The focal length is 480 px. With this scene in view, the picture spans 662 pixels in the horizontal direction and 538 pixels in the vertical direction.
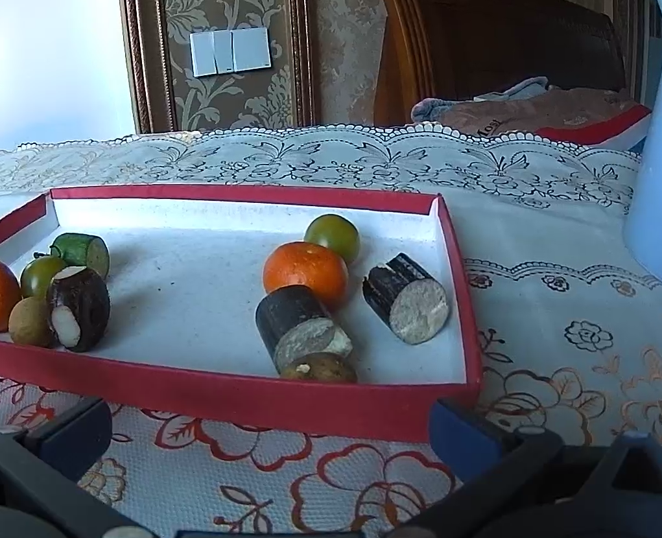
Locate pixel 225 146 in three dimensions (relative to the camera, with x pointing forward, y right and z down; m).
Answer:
(0.552, -0.122, -0.147)

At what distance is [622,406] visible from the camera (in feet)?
0.628

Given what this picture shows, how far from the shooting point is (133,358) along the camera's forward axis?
0.732 feet

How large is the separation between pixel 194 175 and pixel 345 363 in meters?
0.338

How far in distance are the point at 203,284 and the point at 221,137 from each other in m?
0.352

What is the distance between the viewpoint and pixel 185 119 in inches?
34.92

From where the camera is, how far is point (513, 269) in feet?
0.985

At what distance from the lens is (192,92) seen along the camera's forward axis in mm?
872

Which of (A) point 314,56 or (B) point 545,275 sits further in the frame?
(A) point 314,56

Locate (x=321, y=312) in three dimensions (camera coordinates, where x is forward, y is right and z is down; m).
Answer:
(0.202, -0.004, 0.018)

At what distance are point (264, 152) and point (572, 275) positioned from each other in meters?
0.357

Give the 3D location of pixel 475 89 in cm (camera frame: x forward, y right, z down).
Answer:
(126.0, 41.7, -50.2)

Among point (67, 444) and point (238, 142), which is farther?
point (238, 142)

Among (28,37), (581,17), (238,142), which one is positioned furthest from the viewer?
(581,17)

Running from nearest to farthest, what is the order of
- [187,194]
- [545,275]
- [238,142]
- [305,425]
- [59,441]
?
[59,441] < [305,425] < [545,275] < [187,194] < [238,142]

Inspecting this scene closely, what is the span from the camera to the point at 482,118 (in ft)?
3.383

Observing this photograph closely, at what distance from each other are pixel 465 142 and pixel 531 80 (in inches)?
43.64

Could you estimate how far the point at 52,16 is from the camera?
68.5 centimetres

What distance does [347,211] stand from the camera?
33.1 cm

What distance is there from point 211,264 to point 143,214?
0.300 feet

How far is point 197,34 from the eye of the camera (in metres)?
0.827

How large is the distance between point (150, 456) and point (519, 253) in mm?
265

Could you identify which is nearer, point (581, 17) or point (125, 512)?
point (125, 512)
